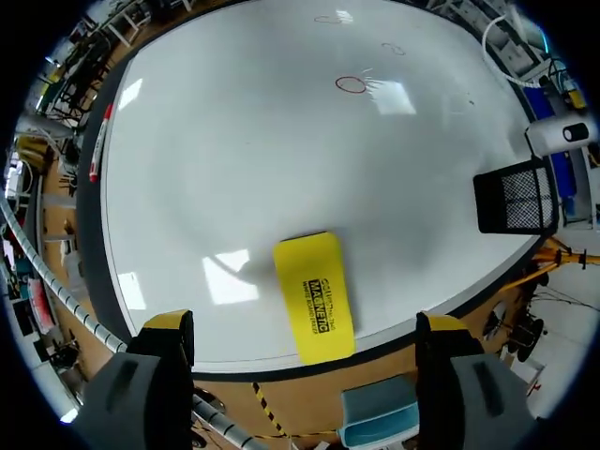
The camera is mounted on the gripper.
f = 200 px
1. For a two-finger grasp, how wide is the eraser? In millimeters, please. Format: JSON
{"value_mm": 47}
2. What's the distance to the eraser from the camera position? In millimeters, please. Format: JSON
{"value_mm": 141}
